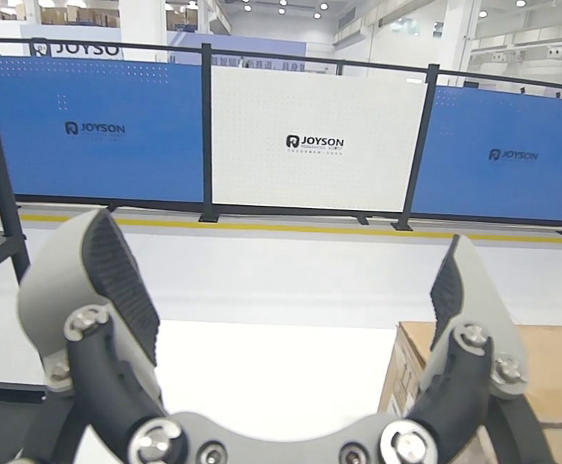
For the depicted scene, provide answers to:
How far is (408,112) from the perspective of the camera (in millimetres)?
2232

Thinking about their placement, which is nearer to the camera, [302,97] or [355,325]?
[355,325]

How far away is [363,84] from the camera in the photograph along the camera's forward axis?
2152mm

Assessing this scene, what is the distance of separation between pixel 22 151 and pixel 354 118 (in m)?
2.249

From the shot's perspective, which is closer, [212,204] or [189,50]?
[189,50]

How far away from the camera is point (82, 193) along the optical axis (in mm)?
2350

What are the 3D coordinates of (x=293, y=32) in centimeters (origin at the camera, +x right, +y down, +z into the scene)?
(23.3, -367.4, 605.4)

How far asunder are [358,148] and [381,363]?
204.1 cm

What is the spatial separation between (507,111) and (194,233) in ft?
7.469

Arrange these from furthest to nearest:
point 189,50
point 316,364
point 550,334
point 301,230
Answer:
point 301,230 > point 189,50 > point 316,364 > point 550,334

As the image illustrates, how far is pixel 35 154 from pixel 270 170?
5.239ft

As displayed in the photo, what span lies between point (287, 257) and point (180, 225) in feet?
2.701

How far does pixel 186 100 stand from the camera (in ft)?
7.026

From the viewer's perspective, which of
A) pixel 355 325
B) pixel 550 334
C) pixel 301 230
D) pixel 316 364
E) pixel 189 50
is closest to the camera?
pixel 550 334

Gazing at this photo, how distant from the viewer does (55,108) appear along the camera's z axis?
2.099 metres

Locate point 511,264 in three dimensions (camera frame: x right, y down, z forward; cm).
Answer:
(148.8, 21.5, 214.9)

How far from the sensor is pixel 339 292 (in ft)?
5.835

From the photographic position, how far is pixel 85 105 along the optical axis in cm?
210.7

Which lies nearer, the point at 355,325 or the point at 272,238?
the point at 355,325

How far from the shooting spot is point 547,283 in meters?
1.969

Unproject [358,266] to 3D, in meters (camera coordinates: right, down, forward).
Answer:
(0.469, 0.205, 2.037)

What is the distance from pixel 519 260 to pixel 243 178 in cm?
194.3

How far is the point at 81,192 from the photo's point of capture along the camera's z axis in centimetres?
234.5
